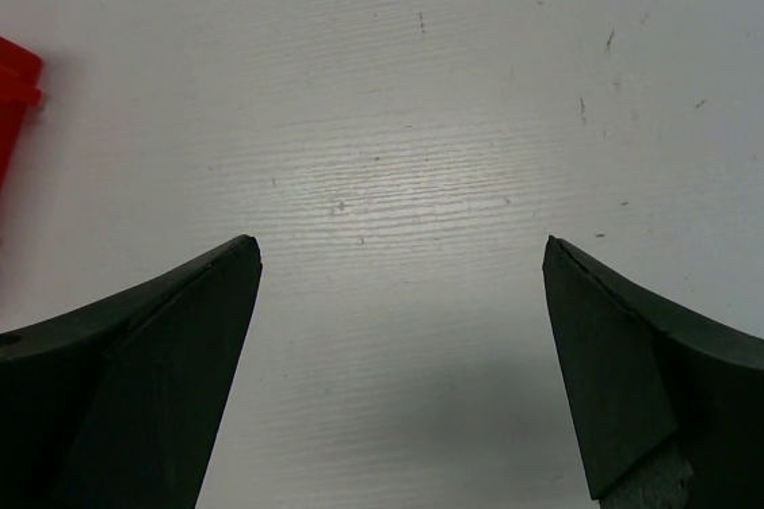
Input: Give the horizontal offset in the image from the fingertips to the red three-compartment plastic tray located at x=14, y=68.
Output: Left 0.226 meters
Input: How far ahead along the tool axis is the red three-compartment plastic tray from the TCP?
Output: 0.159 meters
